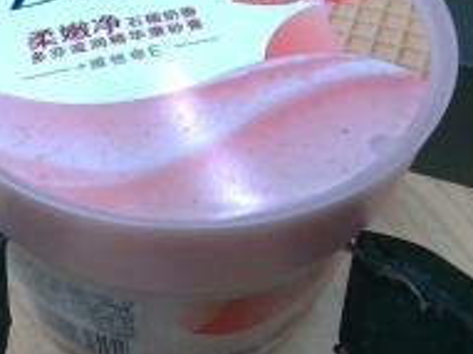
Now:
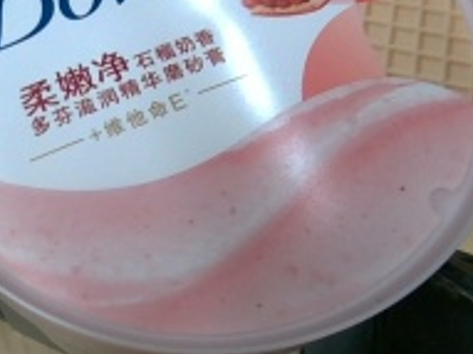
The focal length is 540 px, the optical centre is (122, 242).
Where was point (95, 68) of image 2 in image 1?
moved
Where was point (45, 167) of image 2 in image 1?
moved
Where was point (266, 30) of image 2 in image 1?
moved
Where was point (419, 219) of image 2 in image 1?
moved
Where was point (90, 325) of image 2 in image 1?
moved
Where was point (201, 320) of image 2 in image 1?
moved
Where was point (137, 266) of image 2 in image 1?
moved
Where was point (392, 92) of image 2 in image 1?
moved
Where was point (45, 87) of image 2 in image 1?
moved
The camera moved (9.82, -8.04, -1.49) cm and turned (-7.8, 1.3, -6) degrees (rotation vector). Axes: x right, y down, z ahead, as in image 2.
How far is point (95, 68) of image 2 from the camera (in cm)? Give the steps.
In image 1: it moved, so can't triangulate
Depth by eye ≈ 7.0 cm
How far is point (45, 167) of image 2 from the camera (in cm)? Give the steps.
In image 1: it moved, so can't triangulate
Depth by eye ≈ 6.6 cm
